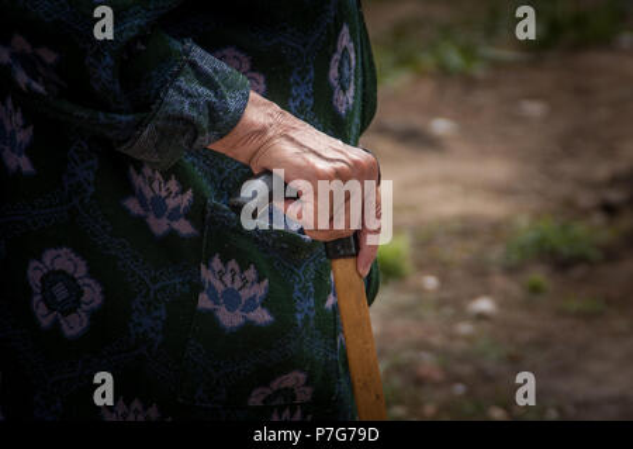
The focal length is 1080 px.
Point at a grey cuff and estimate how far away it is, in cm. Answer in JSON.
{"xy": [190, 110], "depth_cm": 74.1}
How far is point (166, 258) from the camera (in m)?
0.814
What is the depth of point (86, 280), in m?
0.801
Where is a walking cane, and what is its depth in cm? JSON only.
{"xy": [348, 318], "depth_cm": 83.7}
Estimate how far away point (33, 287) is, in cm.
80.0
